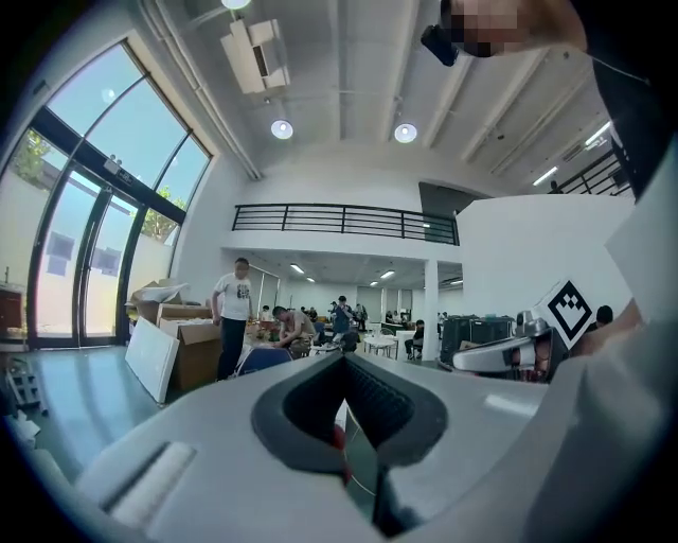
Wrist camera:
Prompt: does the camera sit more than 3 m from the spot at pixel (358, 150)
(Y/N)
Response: Y

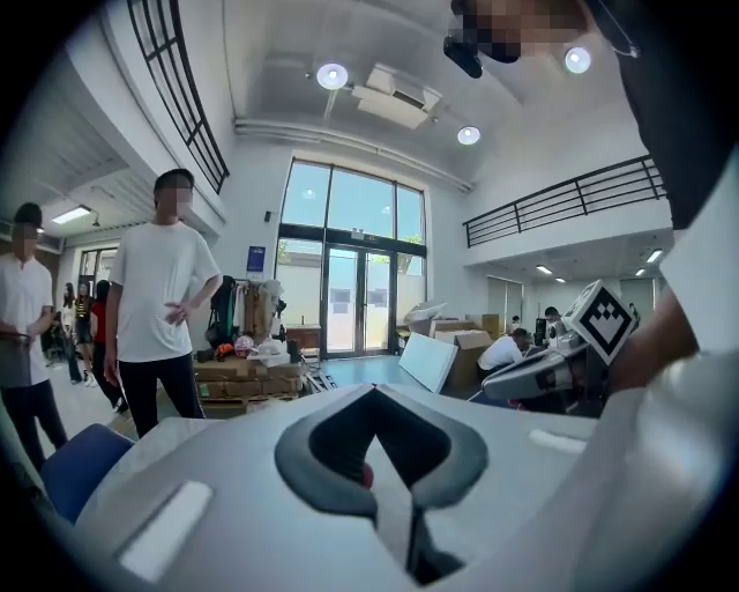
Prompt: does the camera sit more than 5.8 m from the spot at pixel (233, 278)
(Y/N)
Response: N

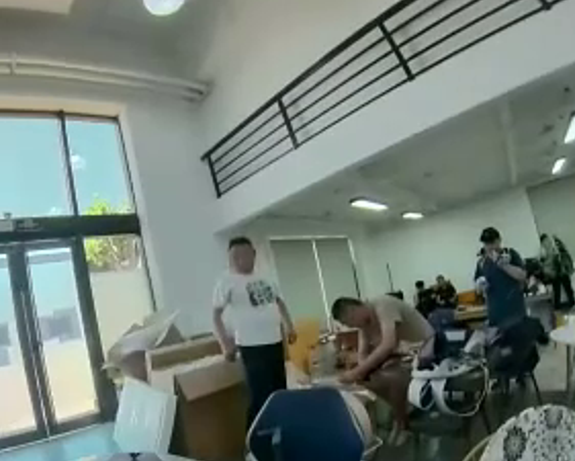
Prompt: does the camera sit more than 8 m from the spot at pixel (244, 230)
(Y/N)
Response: N

